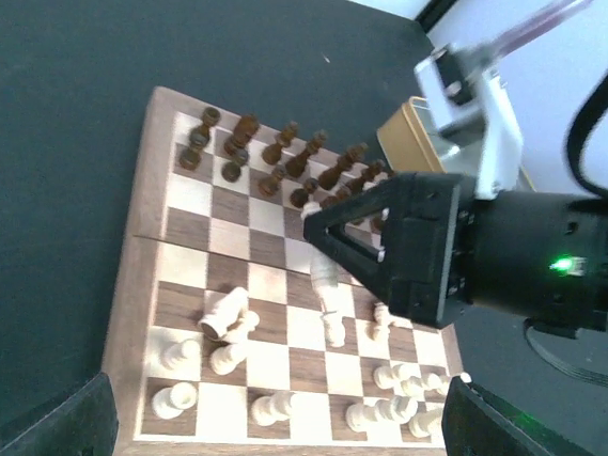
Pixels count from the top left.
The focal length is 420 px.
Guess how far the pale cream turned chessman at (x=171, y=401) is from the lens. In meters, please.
Roughly 0.205 meters from the viewpoint.
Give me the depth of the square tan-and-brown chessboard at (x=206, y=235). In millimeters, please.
293 millimeters from the camera.
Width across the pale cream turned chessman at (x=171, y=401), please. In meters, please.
About 0.014 meters across.
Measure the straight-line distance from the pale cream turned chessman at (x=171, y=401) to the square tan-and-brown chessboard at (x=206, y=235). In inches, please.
About 4.9 inches apart.
